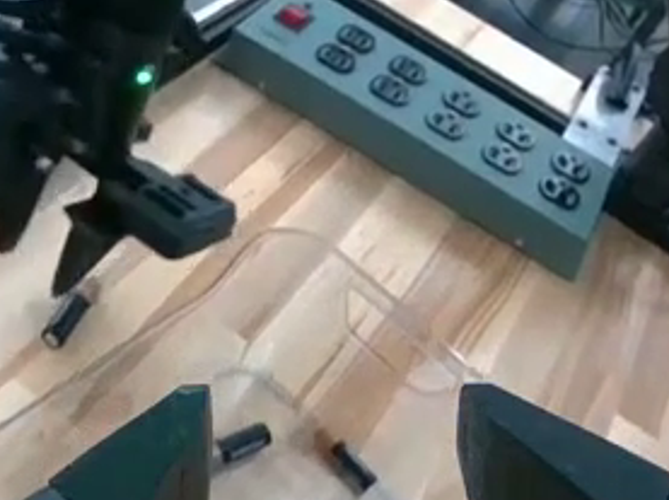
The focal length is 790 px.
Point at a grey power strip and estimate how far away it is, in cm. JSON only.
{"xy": [481, 158], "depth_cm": 60.0}
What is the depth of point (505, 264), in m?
0.59
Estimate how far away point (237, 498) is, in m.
0.42
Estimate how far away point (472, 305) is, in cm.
55.6
